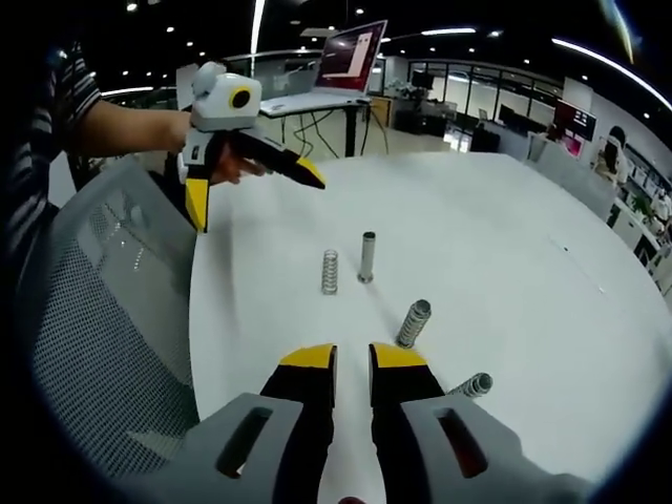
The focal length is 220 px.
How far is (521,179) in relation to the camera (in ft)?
1.794

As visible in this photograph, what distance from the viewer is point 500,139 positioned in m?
2.915

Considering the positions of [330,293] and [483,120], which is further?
[483,120]

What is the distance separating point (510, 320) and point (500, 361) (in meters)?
0.055

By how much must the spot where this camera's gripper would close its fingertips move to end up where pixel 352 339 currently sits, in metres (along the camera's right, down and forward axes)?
(0.004, 0.015, 0.057)

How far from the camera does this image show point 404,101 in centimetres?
373.5

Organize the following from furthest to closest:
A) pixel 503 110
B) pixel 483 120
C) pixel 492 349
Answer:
1. pixel 483 120
2. pixel 503 110
3. pixel 492 349

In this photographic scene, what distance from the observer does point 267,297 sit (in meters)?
0.215

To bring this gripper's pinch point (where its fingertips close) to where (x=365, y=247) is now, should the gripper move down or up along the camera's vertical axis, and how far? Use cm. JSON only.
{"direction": "up", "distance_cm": 6.5}

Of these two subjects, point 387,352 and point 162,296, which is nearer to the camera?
point 387,352

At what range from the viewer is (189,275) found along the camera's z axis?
255mm

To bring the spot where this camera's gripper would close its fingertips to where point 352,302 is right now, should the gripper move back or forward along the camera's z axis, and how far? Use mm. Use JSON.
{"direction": "forward", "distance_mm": 88}

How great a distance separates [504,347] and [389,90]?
17.512 feet

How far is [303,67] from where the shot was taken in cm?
367.5

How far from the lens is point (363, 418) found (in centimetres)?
12.9

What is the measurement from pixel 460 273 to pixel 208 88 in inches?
14.06

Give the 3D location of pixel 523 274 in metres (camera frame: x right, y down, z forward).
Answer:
(0.249, 0.033, 0.233)

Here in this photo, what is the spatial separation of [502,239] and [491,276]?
0.338 ft

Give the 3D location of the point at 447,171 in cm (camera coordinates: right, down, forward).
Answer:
(26.6, -20.2, 49.9)

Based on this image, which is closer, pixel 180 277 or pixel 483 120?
pixel 180 277

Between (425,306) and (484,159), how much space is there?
0.789 meters

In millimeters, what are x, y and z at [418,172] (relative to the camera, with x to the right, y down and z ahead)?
(175, -182, 478)

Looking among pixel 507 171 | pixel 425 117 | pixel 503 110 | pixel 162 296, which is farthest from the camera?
pixel 425 117

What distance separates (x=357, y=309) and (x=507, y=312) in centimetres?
17.1

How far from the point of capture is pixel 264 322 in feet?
0.633

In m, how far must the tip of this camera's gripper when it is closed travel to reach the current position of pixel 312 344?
0.064

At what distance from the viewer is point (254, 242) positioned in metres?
0.283
